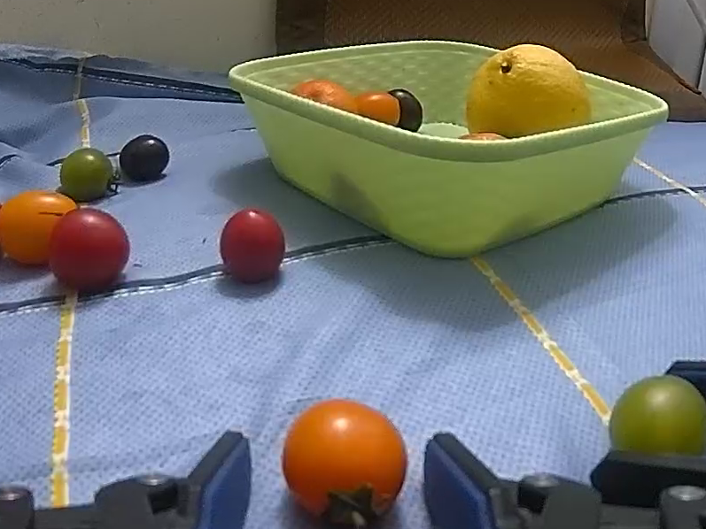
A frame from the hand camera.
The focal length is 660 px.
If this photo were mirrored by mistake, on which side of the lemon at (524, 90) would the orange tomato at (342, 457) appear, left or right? right
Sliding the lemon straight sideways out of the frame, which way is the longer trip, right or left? left
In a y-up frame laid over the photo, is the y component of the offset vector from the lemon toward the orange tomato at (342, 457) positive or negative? negative
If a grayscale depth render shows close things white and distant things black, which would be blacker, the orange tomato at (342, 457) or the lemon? the lemon
